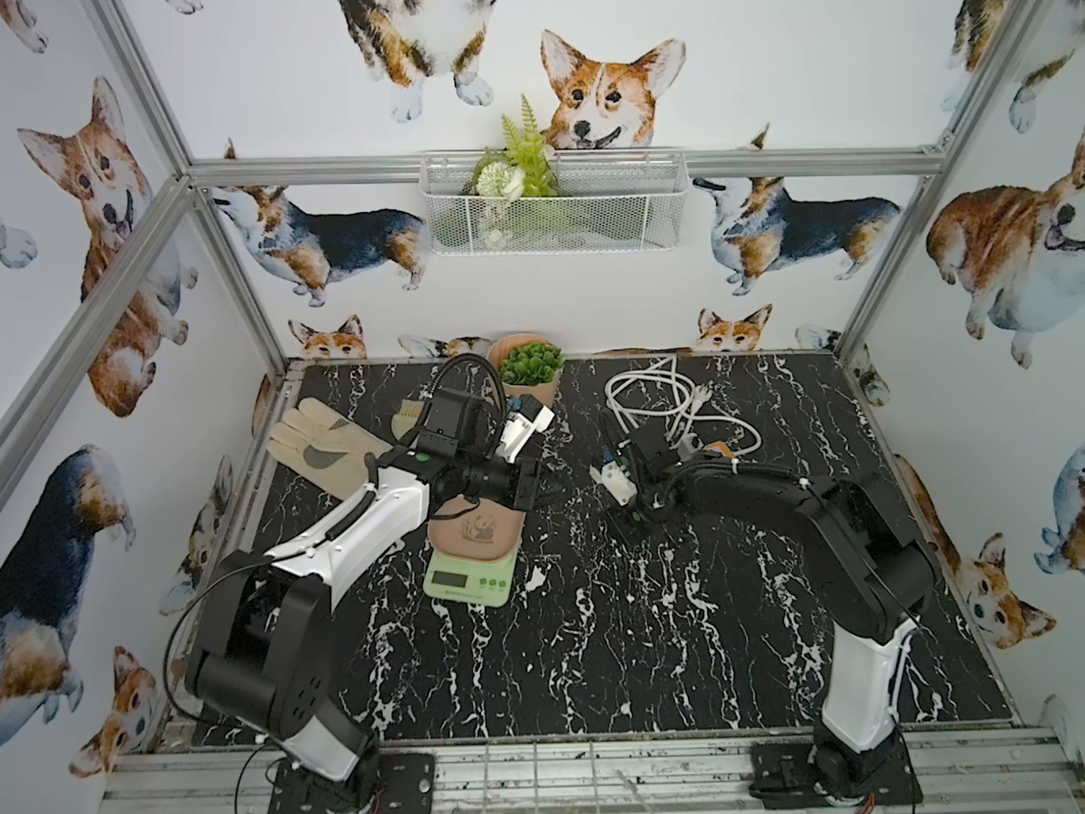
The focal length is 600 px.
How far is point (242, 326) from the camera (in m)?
1.150
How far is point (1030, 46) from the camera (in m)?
0.806
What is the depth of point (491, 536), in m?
0.945
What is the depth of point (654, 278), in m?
1.141
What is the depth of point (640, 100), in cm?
89.1
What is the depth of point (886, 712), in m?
0.627
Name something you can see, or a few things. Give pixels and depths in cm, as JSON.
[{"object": "green electronic scale", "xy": [447, 578], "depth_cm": 92.0}, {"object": "beige work glove", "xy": [317, 443], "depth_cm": 109.0}, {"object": "pink square bowl", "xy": [469, 527], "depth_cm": 95.2}, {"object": "pink pot with green plant", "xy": [526, 363], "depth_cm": 104.4}, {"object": "white power strip cable", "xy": [658, 402], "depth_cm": 117.3}, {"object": "artificial fern with flower", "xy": [522, 169], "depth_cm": 83.4}]
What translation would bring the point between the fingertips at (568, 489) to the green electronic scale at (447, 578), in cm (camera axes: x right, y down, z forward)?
-18.1, 15.0, 9.9
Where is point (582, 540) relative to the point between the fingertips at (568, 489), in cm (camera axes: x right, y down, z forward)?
2.9, 10.4, 15.3
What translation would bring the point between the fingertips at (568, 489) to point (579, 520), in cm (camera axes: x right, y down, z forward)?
2.8, 7.6, 18.3
